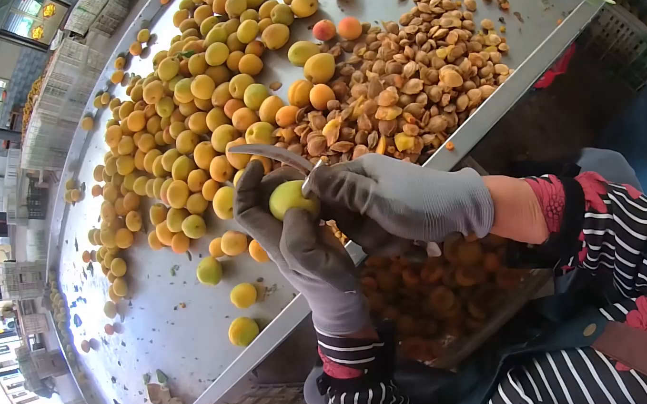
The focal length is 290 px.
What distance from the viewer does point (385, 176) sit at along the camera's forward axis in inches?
8.08

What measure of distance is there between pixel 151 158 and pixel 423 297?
2.047ft

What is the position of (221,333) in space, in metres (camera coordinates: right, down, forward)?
(-0.195, 0.232, 0.476)

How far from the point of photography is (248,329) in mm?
412

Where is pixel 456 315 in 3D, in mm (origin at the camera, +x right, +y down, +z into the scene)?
(236, 205, 461)

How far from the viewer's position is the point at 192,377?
0.518m

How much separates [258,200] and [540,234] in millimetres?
235

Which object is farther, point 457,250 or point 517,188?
point 457,250

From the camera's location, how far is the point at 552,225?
177 millimetres

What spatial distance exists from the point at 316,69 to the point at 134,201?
1.773 feet

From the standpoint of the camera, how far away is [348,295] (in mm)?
232

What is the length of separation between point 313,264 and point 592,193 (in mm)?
236

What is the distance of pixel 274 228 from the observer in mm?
236

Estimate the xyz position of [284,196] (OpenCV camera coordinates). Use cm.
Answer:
(-3.1, -0.5, 23.1)

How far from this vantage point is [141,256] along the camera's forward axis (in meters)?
0.602

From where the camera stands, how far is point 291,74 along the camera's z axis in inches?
18.25

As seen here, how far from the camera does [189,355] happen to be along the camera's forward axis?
1.699 feet

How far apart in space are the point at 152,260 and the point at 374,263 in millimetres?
496

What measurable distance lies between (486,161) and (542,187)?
0.563 m

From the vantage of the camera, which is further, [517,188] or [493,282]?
[493,282]
